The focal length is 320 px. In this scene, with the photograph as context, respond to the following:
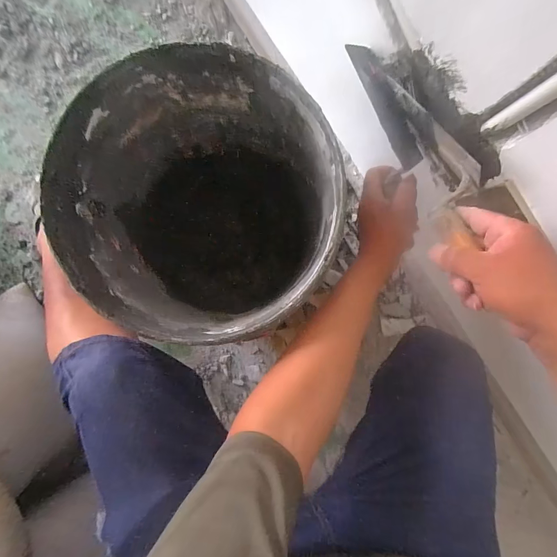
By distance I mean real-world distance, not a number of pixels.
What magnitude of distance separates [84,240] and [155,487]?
0.296 meters

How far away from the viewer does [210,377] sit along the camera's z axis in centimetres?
70.6

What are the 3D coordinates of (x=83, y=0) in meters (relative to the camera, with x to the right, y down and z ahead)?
(-0.403, -0.575, 0.667)

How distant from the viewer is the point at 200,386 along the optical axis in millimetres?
462

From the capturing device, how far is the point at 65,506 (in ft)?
1.585

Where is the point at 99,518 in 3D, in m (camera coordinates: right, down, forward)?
(-0.190, 0.255, 0.343)

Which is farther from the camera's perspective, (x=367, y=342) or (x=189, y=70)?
(x=367, y=342)

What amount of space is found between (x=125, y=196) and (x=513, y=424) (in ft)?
2.687

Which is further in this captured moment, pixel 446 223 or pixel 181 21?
pixel 181 21

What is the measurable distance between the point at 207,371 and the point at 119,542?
1.246 ft

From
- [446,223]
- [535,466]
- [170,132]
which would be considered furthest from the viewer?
[535,466]

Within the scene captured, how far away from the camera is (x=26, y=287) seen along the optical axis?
689 mm

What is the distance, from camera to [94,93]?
33.2 centimetres

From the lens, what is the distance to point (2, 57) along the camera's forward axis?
662 mm

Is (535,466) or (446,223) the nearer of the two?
(446,223)

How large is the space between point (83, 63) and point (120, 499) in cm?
80.2

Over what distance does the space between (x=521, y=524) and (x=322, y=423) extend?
2.382 ft

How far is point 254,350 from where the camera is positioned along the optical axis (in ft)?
2.316

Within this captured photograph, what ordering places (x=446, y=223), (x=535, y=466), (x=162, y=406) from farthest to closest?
1. (x=535, y=466)
2. (x=162, y=406)
3. (x=446, y=223)

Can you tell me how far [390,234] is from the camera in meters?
0.401

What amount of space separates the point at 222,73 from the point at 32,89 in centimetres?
56.2

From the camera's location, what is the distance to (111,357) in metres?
0.388

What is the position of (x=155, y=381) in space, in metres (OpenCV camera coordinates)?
(-0.157, 0.131, 0.410)
